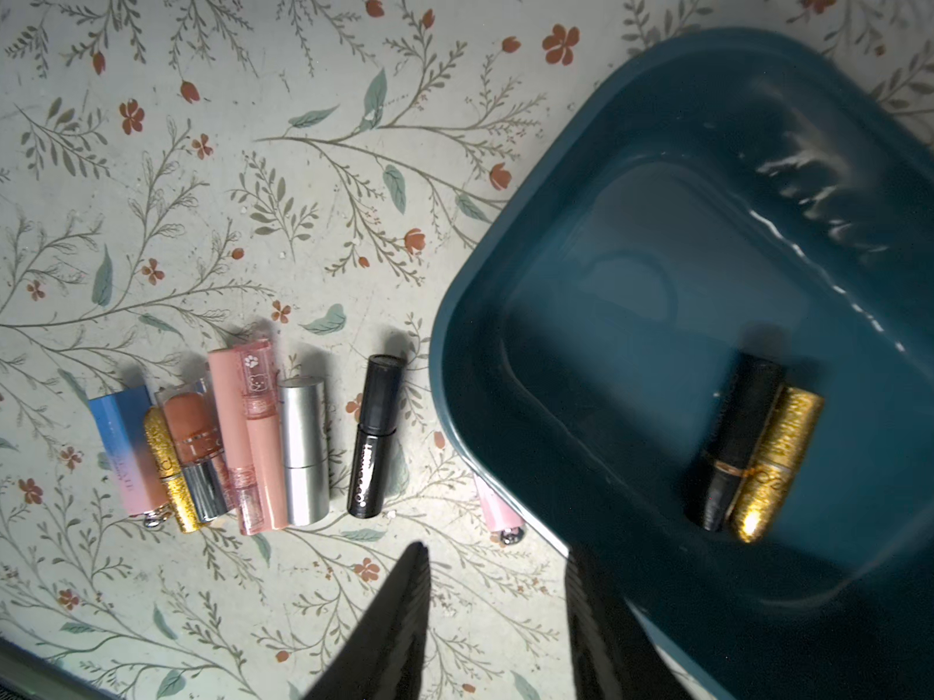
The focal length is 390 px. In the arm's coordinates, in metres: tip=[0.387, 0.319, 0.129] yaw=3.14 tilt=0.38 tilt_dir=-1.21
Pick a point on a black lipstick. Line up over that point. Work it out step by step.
Black lipstick: pixel (376, 436)
Where the gripper would land: (533, 439)
Offset right in the image ≈ -0.083 m
Offset up in the image ≈ -0.008 m
Image right, in the arm's axes = (cos(yaw), sin(yaw)) = (cos(3.14), sin(3.14)) = (-1.000, 0.002)
Image up, in the arm's axes = (-sin(yaw), cos(yaw)) = (-0.002, -1.000)
Move = offset right × image right + offset up × image up = -0.083 × (-1.000, 0.002) + (-0.008) × (-0.002, -1.000) = (0.083, 0.008) m
Goal = tip + move = (0.387, 0.319) + (0.083, 0.008) = (0.470, 0.327) m
Length of the move = √(0.083² + 0.008²) = 0.083 m
Lined up before moving (within 0.02 m)? 0.083 ≥ 0.02, so no
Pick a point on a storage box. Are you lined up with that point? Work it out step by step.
Storage box: pixel (627, 151)
Where the gripper would land: (533, 439)
Offset right in the image ≈ 0.040 m
Offset up in the image ≈ 0.121 m
Image right, in the arm's axes = (cos(yaw), sin(yaw)) = (cos(3.14), sin(3.14)) = (-1.000, 0.002)
Image up, in the arm's axes = (-sin(yaw), cos(yaw)) = (-0.002, -1.000)
Move = offset right × image right + offset up × image up = 0.040 × (-1.000, 0.002) + 0.121 × (-0.002, -1.000) = (-0.040, -0.121) m
Goal = tip + move = (0.387, 0.319) + (-0.040, -0.121) = (0.347, 0.198) m
Length of the move = √((-0.040)² + (-0.121)²) = 0.127 m
Lined up (within 0.02 m)? 0.127 ≥ 0.02, so no
